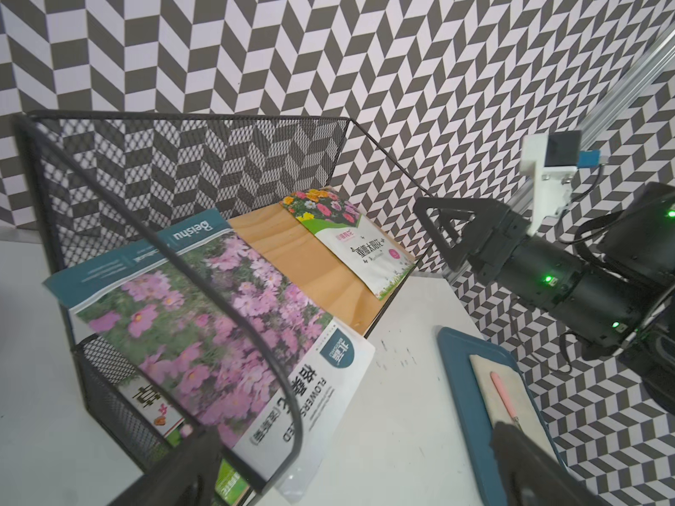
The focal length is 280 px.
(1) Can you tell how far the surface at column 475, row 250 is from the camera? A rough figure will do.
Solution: 262 mm.
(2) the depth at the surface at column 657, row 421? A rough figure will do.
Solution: 479 mm.
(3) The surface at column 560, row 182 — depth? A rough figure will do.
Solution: 266 mm.
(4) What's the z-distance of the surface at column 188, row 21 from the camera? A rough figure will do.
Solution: 280 mm.
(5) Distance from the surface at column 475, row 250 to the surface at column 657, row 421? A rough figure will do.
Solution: 550 mm.
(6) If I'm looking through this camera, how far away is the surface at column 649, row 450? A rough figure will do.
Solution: 481 mm.
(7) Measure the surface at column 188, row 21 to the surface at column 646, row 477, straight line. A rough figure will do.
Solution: 917 mm.
